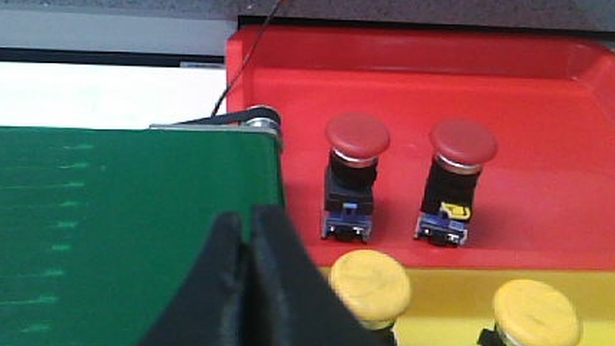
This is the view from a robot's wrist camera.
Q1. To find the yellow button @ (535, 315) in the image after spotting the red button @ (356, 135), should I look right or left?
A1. right

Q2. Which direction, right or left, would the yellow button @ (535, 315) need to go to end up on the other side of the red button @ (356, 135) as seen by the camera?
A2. left

